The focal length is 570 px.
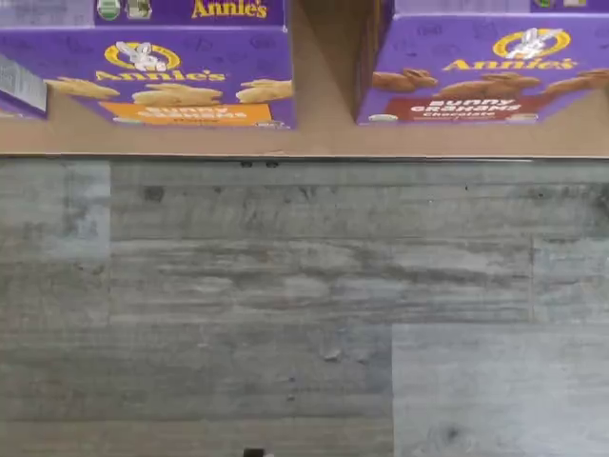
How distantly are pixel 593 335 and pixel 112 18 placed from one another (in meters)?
0.460

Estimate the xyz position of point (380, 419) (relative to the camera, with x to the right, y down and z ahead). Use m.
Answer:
(0.059, 0.158, 0.505)

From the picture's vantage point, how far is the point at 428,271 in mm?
509

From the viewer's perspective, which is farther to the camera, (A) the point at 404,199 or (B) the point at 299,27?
(A) the point at 404,199

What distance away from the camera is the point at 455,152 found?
1.462 feet

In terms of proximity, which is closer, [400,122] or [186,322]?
[400,122]

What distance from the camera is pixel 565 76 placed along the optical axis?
1.047 feet

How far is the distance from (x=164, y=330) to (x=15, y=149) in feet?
0.618

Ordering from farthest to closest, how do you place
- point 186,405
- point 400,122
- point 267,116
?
point 186,405, point 400,122, point 267,116

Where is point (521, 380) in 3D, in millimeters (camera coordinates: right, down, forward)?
(184, 124, 507)

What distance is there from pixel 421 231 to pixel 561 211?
0.411 feet

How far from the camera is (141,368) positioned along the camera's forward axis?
505 mm

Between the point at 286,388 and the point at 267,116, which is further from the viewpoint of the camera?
the point at 286,388

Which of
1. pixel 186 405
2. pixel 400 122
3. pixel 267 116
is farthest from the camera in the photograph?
pixel 186 405

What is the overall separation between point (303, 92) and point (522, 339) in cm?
28.6

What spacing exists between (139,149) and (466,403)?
0.348m

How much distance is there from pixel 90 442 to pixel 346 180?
32.0 cm

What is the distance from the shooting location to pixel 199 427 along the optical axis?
19.85 inches

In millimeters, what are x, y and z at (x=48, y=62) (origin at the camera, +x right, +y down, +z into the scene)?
(-128, -85, 280)

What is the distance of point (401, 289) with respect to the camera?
0.508 m

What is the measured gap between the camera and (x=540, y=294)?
0.509 m

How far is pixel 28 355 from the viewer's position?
50.5cm

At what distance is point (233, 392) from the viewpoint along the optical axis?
1.657 ft
